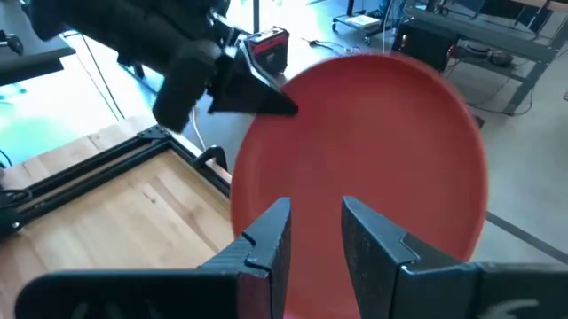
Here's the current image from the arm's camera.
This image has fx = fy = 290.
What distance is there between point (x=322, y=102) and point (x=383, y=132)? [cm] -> 6.1 centimetres
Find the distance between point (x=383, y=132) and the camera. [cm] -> 25.3 centimetres
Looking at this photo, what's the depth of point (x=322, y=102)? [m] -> 0.263 metres
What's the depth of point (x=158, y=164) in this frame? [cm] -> 66.5 centimetres
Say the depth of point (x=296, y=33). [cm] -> 343.6 centimetres
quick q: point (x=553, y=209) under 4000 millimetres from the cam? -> yes
